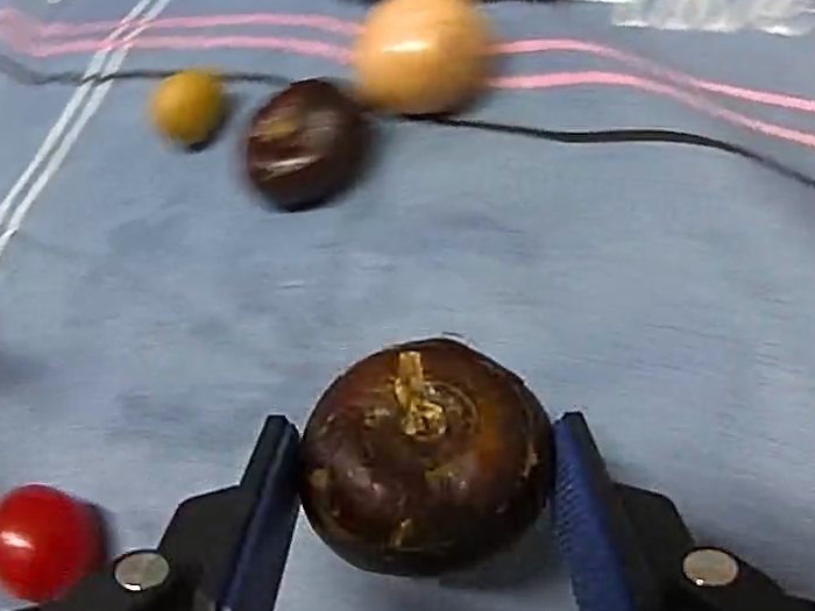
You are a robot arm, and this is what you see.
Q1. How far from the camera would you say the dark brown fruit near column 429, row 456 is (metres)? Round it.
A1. ~0.11 m

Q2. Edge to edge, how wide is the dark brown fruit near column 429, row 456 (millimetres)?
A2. ~40 mm

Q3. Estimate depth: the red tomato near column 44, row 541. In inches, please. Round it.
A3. ~6 in

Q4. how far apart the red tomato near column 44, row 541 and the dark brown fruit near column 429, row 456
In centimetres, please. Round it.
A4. ~11 cm

